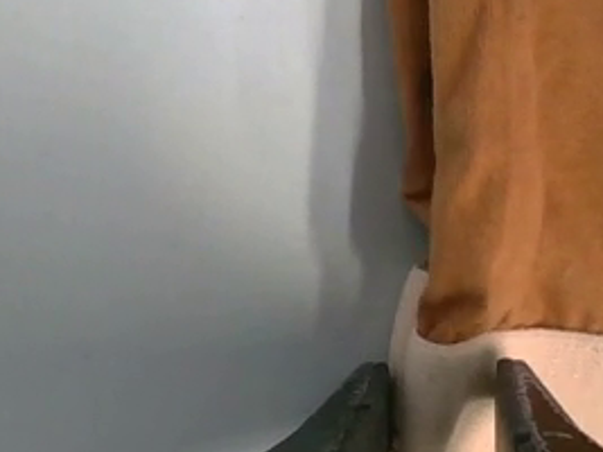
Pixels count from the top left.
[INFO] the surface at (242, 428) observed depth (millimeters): 137
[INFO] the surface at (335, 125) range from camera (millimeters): 137
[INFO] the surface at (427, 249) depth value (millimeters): 151
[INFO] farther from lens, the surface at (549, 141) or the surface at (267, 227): surface at (549, 141)
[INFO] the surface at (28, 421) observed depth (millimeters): 120
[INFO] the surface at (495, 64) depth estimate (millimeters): 140
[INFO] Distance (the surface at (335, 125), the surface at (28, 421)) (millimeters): 60
